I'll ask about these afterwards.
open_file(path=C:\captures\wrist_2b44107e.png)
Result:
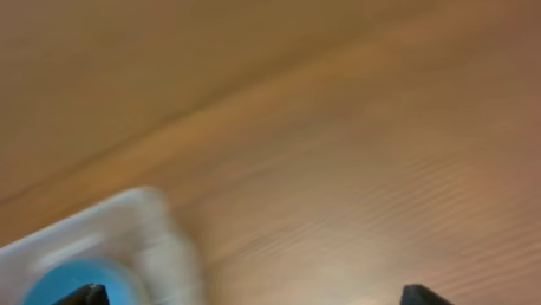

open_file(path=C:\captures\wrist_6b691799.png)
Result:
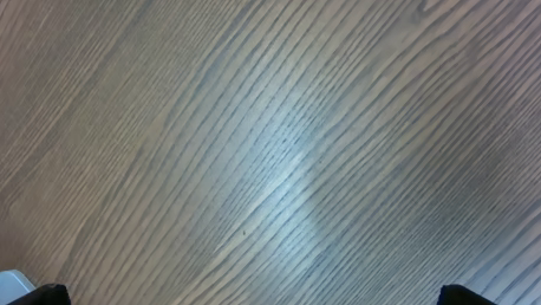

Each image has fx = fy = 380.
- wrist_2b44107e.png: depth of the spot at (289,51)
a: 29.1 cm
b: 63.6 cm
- b
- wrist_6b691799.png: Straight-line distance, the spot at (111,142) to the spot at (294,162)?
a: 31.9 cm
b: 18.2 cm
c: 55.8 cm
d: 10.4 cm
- b
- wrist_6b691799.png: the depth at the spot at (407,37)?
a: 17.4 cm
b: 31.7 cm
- b
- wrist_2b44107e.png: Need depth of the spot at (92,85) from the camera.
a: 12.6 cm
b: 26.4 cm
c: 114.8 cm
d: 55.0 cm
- d
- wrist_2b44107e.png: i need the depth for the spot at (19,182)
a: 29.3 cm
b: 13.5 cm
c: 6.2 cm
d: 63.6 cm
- d
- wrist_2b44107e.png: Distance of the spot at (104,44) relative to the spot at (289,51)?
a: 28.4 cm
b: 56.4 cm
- a
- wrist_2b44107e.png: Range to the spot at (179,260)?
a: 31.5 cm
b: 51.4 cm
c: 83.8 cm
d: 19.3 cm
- b
